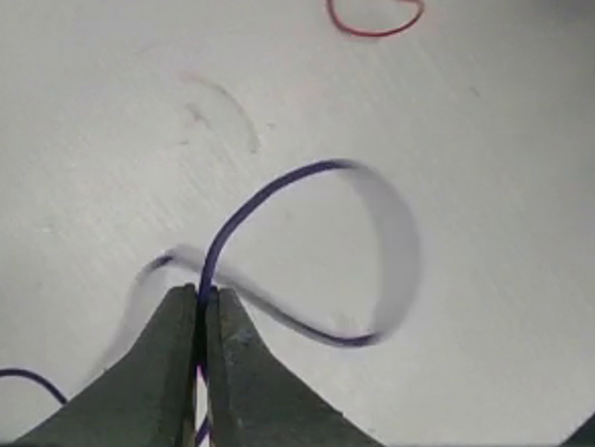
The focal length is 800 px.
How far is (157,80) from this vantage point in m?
0.339

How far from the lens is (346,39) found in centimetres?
37.5

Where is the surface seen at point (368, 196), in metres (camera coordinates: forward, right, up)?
(0.377, 0.031, 0.013)

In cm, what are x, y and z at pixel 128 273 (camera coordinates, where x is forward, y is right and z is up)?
(33.1, -7.2, -2.0)

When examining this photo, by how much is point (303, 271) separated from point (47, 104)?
133mm

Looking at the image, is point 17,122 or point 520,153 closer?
point 17,122

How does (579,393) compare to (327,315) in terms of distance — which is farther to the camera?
(579,393)

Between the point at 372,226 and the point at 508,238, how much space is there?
7.4 centimetres

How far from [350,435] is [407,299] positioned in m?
0.304

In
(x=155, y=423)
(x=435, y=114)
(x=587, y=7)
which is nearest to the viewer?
(x=155, y=423)

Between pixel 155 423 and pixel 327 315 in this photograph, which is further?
pixel 327 315

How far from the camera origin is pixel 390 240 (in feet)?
1.248

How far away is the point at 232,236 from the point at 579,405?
0.661 feet

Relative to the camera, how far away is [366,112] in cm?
37.8

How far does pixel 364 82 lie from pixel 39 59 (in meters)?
0.149

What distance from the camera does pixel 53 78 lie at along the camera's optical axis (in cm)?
32.2

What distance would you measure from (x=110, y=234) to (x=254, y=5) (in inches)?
4.79

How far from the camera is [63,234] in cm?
32.1

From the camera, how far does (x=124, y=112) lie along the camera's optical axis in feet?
1.094

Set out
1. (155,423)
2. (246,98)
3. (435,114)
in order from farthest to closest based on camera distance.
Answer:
(435,114)
(246,98)
(155,423)

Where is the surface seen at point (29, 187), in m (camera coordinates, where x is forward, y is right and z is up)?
(0.317, -0.110, 0.015)

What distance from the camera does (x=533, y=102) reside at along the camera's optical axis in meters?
0.414

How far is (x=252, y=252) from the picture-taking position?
353 mm
